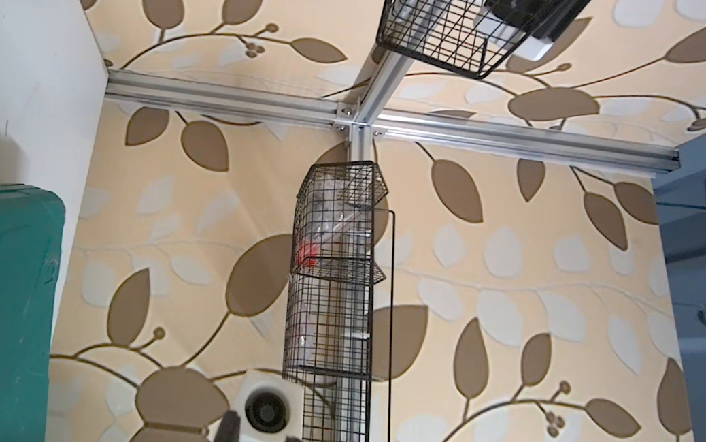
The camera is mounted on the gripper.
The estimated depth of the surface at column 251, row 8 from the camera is 555 mm.
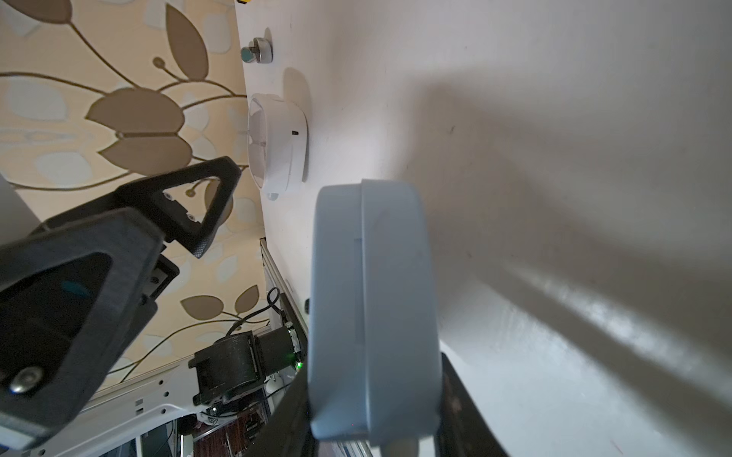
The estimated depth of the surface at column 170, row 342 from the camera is 656 mm.
